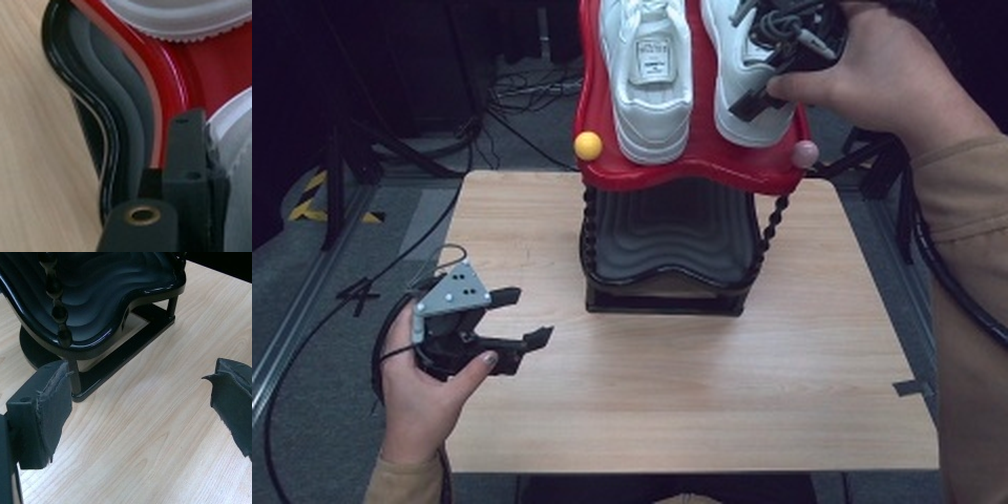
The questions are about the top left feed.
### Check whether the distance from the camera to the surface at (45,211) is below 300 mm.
no

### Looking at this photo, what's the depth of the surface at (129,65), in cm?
39.8 cm

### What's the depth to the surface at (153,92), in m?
0.200 m

